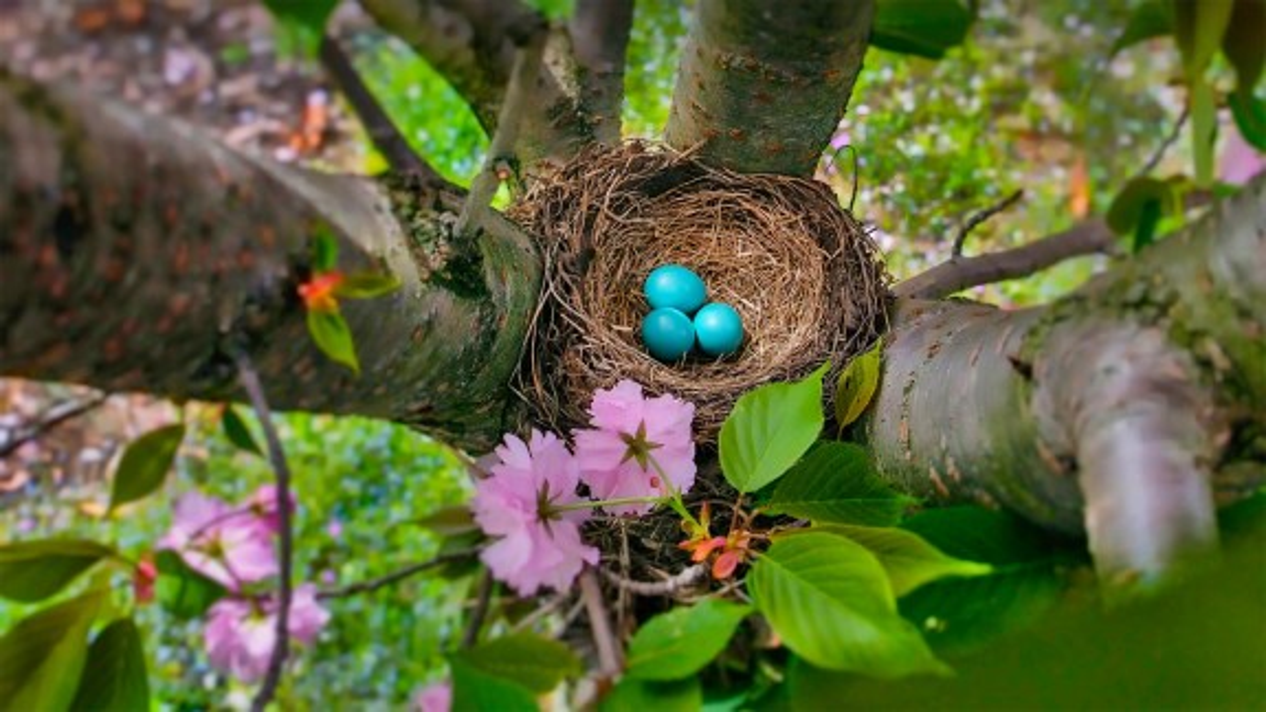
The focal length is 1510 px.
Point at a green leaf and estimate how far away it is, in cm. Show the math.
Location: (836, 607)
Edges: (763, 554), (946, 673)
Apparent size = √((946 - 763)² + (673 - 554)²) = 218 px
Physical size ≈ 7.4 cm
Depth = focal length · physical size / apparent size = 1510 · 7.4 / 218 = 51.3 cm
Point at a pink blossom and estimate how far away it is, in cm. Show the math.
Location: (532, 515)
Edges: (532, 431), (539, 587)
Apparent size = √((539 - 532)² + (587 - 431)²) = 156 px
Physical size ≈ 6.3 cm
Depth = focal length · physical size / apparent size = 1510 · 6.3 / 156 = 61.0 cm
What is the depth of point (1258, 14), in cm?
50.8
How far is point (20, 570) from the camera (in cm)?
58.2
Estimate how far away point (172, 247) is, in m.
0.478
